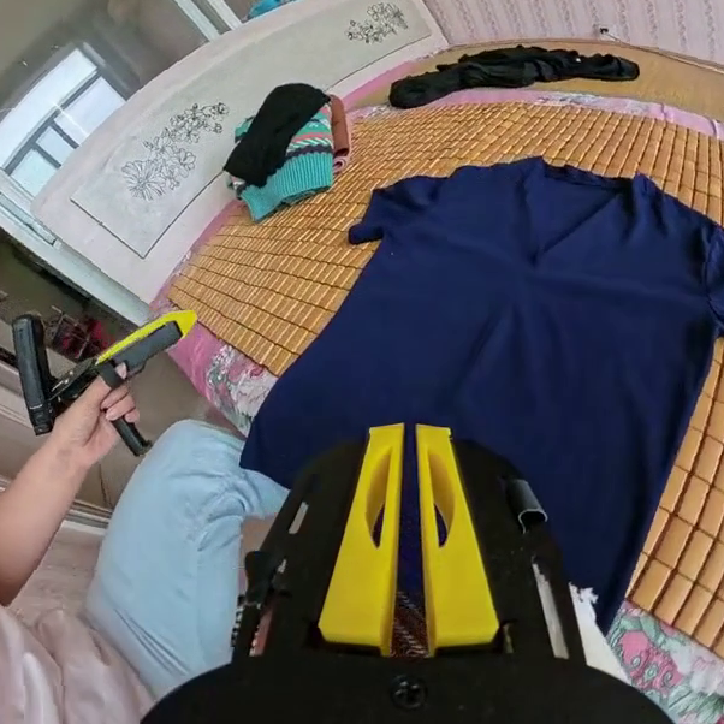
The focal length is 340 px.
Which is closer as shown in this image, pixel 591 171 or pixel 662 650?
pixel 662 650

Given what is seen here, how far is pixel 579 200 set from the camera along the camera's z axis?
0.37 metres

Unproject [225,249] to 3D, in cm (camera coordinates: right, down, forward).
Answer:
(-33.7, -28.3, 79.8)

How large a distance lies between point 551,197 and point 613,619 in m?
0.48

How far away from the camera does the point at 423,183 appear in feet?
1.65

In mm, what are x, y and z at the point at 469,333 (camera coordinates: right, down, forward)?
(108, -31, 333)

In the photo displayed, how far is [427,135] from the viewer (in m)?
0.65

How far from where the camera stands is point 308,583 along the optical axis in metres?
0.06

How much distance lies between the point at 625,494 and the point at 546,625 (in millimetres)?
220

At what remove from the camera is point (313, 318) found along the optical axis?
46.4 centimetres

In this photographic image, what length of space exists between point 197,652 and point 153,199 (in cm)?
109.0

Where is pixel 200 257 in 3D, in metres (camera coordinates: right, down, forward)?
(-0.443, -0.294, 0.874)

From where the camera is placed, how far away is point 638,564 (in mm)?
159

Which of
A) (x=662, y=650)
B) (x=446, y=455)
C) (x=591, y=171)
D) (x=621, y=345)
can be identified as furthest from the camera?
(x=591, y=171)

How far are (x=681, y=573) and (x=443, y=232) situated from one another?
17.62 inches

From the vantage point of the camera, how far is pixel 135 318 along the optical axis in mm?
1012

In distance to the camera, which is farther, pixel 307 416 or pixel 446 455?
pixel 307 416

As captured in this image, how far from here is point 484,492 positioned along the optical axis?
7.9cm

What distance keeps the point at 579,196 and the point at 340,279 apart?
0.34m

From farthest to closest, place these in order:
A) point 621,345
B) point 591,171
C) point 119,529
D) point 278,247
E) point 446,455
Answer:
point 278,247 → point 591,171 → point 119,529 → point 621,345 → point 446,455

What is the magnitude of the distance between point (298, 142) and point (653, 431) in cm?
78.2

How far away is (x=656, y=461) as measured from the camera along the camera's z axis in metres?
0.18
